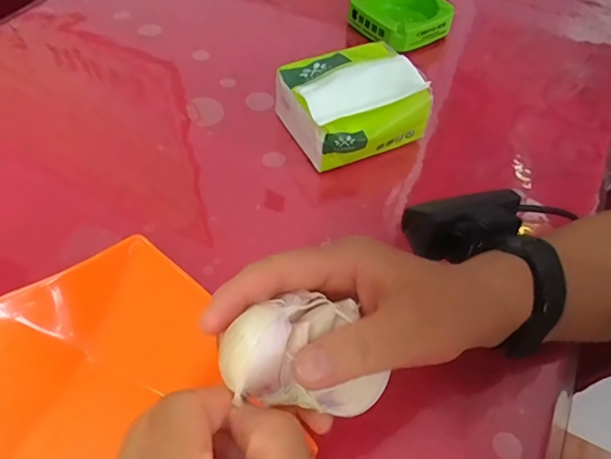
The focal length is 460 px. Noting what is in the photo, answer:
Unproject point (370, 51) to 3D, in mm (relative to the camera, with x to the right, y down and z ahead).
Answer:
(55, -150, 384)

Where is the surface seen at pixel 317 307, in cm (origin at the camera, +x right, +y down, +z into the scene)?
(0.5, 3.1, 18.0)

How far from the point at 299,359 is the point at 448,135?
12.65 inches

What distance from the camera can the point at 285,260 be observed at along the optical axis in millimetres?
184

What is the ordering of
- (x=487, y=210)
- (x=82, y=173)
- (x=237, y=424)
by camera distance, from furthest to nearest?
1. (x=82, y=173)
2. (x=487, y=210)
3. (x=237, y=424)

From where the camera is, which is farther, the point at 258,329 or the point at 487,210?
the point at 487,210

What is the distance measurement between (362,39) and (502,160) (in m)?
0.21

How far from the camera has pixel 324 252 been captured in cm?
18.8

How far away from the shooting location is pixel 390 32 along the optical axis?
1.535 ft

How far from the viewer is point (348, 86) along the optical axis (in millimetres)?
365

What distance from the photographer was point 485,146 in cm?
41.5

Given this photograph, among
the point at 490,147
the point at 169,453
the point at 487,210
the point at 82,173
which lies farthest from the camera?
the point at 490,147

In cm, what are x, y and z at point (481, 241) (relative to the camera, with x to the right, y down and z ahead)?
(9.9, 0.6, 25.6)

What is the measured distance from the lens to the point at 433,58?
1.671 feet

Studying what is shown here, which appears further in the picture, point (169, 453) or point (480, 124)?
point (480, 124)

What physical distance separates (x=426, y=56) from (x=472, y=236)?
0.32 m

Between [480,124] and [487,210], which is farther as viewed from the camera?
[480,124]

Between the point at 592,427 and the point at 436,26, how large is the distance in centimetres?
99.2

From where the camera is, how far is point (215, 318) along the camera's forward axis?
0.17m

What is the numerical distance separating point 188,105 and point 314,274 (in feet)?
0.93

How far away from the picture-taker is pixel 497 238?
0.825 feet

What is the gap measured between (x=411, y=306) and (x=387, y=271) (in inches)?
0.67

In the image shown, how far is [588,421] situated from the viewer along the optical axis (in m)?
1.03
